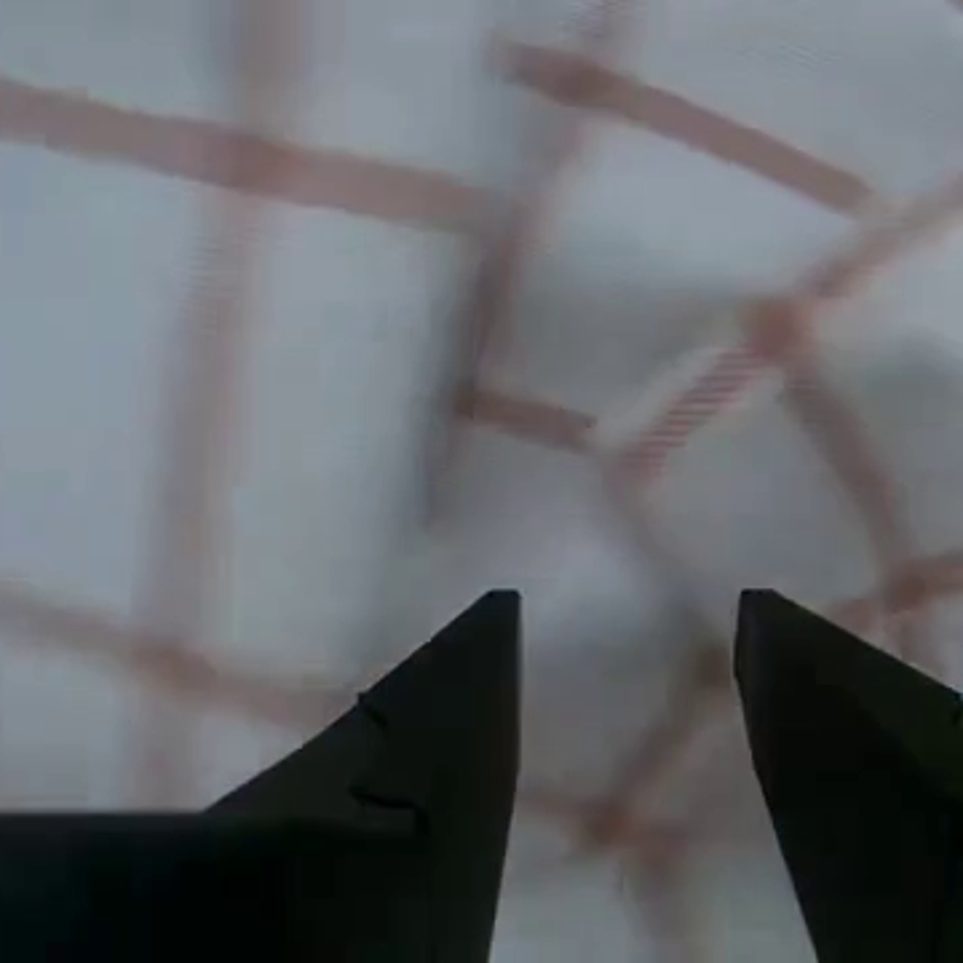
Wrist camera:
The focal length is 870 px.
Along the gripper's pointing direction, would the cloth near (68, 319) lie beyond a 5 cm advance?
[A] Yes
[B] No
B
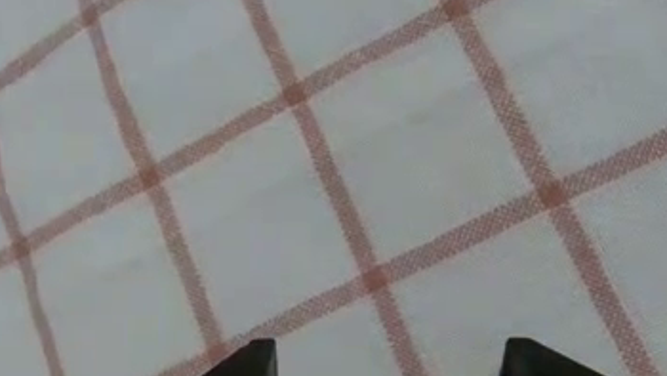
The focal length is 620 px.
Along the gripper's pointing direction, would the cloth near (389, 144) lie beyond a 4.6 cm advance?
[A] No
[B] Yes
B
